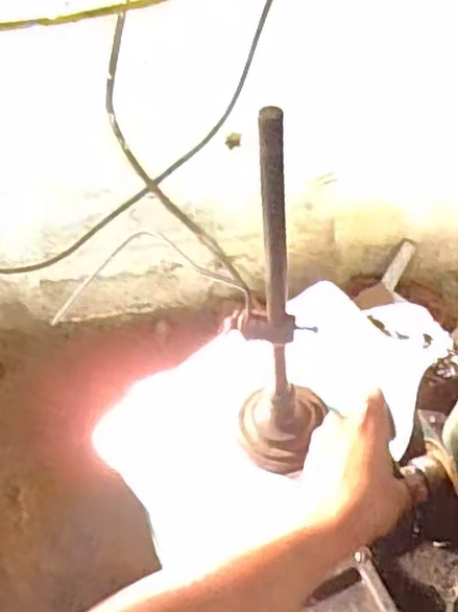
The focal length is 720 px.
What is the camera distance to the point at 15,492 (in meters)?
1.60

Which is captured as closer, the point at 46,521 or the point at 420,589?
the point at 420,589

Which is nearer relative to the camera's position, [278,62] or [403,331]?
[403,331]

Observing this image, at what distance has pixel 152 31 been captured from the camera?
4.389 feet

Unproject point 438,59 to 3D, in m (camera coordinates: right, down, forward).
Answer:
(0.497, -0.585, 1.673)

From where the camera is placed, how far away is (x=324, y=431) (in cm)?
55.3

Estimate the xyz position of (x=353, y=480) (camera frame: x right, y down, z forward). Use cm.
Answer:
(8.9, 12.6, 51.0)

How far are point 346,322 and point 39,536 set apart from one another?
104.7cm

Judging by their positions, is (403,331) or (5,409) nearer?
(403,331)

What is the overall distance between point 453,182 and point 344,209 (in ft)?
0.98

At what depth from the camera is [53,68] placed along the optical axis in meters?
1.28

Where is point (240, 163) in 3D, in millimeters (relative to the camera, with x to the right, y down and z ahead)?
(27, -321, 1619)

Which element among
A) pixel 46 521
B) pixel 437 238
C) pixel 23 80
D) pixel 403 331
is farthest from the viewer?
pixel 437 238

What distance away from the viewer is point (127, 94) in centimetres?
138.8

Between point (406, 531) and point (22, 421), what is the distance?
125.6cm

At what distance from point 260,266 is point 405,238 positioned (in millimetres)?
400

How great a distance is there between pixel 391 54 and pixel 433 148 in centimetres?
27.7

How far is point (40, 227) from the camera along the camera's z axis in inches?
64.46

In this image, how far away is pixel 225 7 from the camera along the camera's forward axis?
1.33 metres

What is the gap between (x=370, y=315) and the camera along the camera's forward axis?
77.2 cm

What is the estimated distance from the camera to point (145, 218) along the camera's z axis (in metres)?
1.66

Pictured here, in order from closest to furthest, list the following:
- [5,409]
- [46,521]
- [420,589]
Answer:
[420,589] < [46,521] < [5,409]

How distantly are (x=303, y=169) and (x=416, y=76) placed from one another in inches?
13.72
